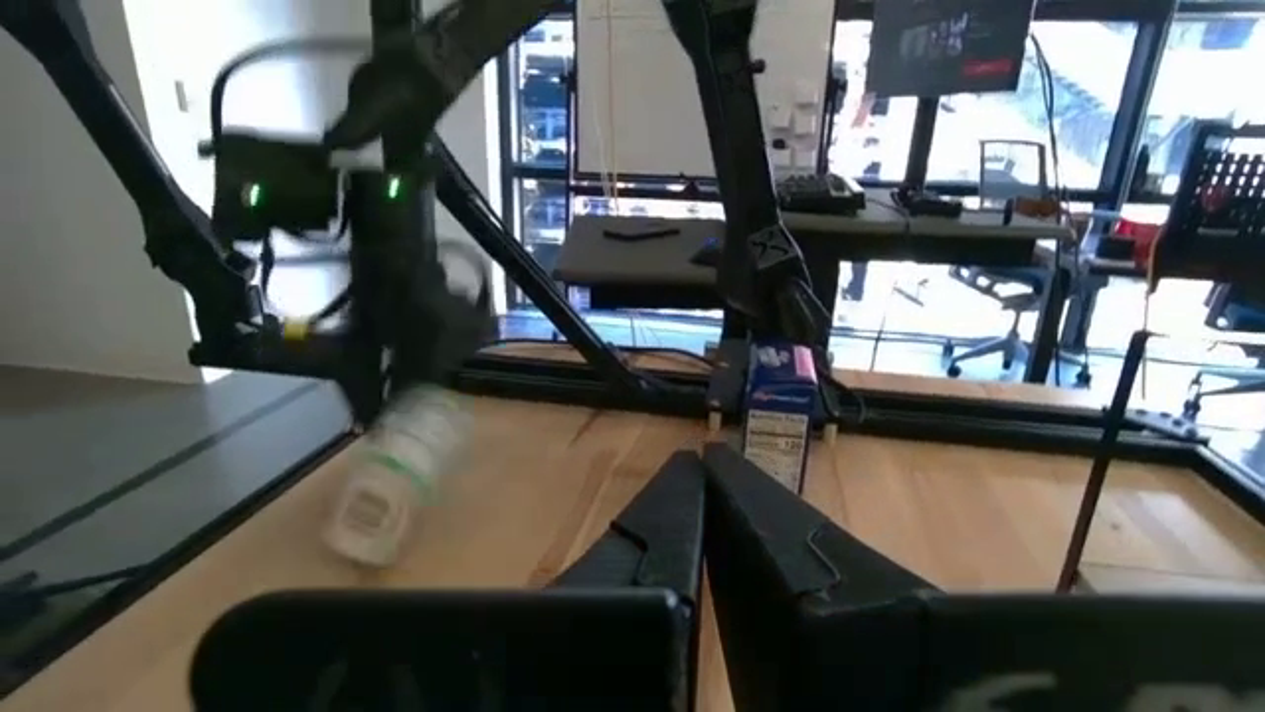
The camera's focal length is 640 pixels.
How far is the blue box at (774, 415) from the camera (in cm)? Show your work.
Physical size ~ 4.0 cm
Edge pixels: (745, 412), (810, 420)
Apparent size = sqrt((810 - 745)**2 + (420 - 412)**2) = 65 px
Distance from the camera = focal length * physical size / apparent size = 640 * 4.0 / 65 = 39.4 cm
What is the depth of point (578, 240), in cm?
116.2
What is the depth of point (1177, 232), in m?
1.845
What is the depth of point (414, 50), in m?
0.400
